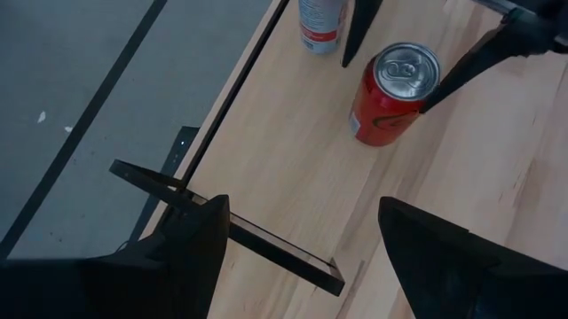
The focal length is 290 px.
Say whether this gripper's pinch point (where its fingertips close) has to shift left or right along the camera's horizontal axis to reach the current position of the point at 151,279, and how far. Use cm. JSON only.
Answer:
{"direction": "left", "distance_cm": 3.3}

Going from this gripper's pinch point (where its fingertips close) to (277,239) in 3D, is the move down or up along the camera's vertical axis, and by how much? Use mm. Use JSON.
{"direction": "down", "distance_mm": 72}

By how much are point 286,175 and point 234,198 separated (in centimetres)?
6.8

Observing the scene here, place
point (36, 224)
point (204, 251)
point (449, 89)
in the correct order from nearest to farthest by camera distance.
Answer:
1. point (204, 251)
2. point (449, 89)
3. point (36, 224)

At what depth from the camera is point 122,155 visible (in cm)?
135.3

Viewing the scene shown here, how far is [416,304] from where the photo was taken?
3.39 inches

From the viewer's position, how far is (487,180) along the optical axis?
36.8 cm

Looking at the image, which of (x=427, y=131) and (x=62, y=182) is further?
(x=62, y=182)

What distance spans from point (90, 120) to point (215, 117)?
133.8 cm

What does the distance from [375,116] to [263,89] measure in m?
0.169

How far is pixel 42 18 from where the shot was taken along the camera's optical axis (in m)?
1.585

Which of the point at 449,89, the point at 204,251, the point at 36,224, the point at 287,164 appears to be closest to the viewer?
the point at 204,251

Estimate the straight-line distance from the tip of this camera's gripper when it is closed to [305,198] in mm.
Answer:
232

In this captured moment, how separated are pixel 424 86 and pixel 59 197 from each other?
1.634 metres

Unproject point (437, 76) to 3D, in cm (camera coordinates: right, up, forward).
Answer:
(11.8, 6.6, 22.0)

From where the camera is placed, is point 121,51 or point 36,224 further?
point 121,51

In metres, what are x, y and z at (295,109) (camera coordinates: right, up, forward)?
(0.012, 0.067, 0.365)

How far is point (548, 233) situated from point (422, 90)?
0.942ft

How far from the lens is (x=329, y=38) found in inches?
13.79

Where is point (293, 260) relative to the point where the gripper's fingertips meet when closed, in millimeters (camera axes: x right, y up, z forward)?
(-5, -48, 87)

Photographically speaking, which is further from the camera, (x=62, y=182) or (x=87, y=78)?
(x=87, y=78)

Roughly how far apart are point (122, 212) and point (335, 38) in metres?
1.291

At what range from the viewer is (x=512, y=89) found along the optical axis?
15.37 inches

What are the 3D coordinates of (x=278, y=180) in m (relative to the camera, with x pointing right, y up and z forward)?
(-0.009, -0.022, 0.348)

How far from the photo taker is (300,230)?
0.333m

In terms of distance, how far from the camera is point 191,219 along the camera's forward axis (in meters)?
0.080

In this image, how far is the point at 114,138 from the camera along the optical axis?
1378 millimetres
